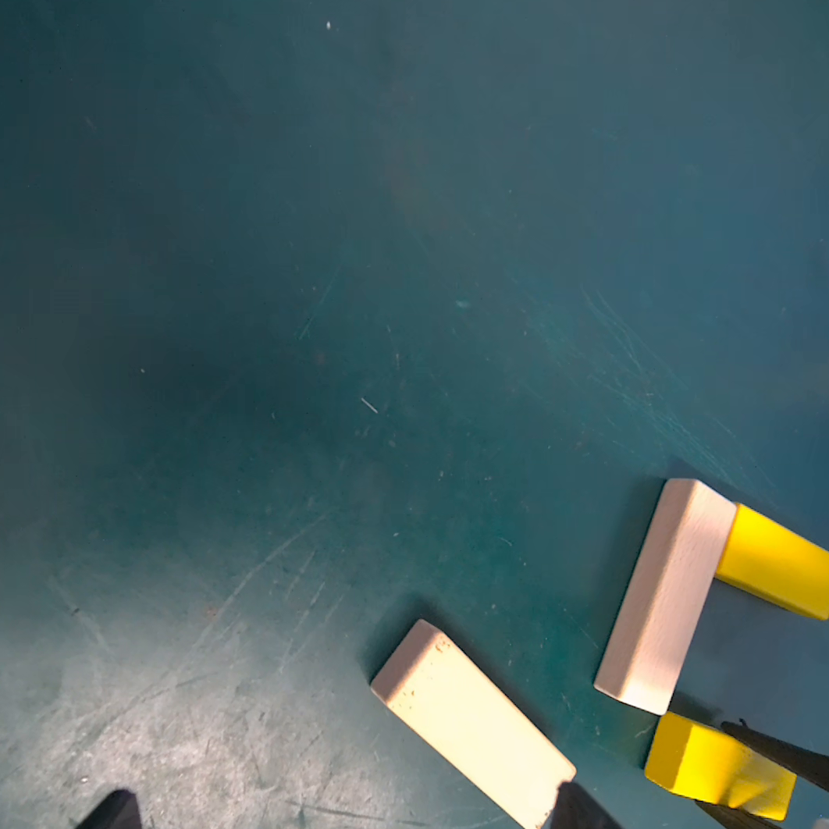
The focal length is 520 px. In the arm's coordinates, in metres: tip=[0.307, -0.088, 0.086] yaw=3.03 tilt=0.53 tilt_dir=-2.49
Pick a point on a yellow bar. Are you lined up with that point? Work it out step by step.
Yellow bar: at (772, 563)
Where the gripper would land: (261, 617)
Error right in the picture ≈ 0.221 m
Error up in the picture ≈ -0.006 m, after correcting for the viewing angle (in raw pixels, the point is above the landing spot)
Picture right, in the arm's axes = (cos(yaw), sin(yaw)) = (cos(3.03), sin(3.03)) = (-0.994, 0.111)
Picture up, in the arm's axes = (-sin(yaw), cos(yaw)) = (-0.111, -0.994)
Move = error right * picture right + error up * picture up = 0.221 * (-0.994, 0.111) + (-0.006) * (-0.111, -0.994) = (-0.219, 0.030) m
New position = tip + move = (0.307, -0.088) + (-0.219, 0.030) = (0.088, -0.058) m
Length of the move = sqrt((-0.219)^2 + 0.030^2) = 0.221 m
Lined up (within 0.02 m)? 0.221 >= 0.02, so no
